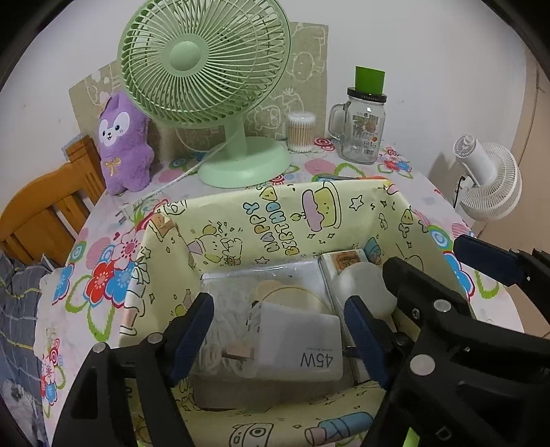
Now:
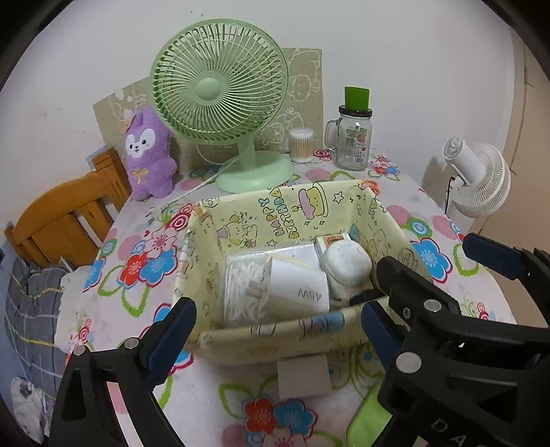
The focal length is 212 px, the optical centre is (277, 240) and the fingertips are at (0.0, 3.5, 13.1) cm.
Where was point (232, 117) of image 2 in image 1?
[215, 91]
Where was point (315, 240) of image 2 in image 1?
[319, 256]
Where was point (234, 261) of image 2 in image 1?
[212, 283]
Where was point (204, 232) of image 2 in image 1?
[165, 251]
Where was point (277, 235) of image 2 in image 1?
[269, 251]
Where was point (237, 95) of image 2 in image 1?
[223, 62]
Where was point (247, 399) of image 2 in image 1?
out of view
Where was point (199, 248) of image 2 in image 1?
[158, 276]
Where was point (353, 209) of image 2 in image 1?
[374, 219]
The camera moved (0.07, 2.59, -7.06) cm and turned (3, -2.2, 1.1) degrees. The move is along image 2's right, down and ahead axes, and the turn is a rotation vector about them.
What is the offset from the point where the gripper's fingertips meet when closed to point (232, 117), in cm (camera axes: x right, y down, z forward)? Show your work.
In image 1: (215, 91)
Lens distortion: too large to triangulate
Depth by eye ≈ 26.3 cm
Right of the camera ≈ -6.4 cm
Down from the camera ≈ -17.8 cm
From the fingertips = (right, down, depth) - fingertips = (-6.4, -17.8, 26.3) - (0.0, 3.5, 13.1) = (-6.4, -21.3, 13.2) cm
If I closed now, would that point be between the fingertips? no
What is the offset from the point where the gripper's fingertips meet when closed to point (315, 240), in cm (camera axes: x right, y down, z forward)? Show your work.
In image 1: (319, 256)
Lens distortion: small
With the camera's turn undone = (319, 256) rotated by (-3, 2.2, -1.1) degrees = (328, 267)
Disparity in y = 267 - 240 = 27 px
Pixels from centre = 267 - 240 = 27 px
Depth = (focal length · move down - pixels from centre · move ahead) / disparity = (212 · 2.59 - 27 · (-7.06)) / 27 = (549.08 - (-190.62)) / 27 = 739.7 / 27 = 27.4 cm
Right of the camera = (x - centre x) · depth / focal length = (315 - 277) · 27.4 / 212 = 4.9 cm
Down from the camera = (y - centre y) · depth / focal length = (240 - 240) · 27.4 / 212 = 0.0 cm
From the fingertips = (right, down, depth) - fingertips = (4.9, 0.0, 27.4) - (0.0, 3.5, 13.1) = (4.9, -3.5, 14.3) cm
If I closed now, would that point be between the fingertips? no
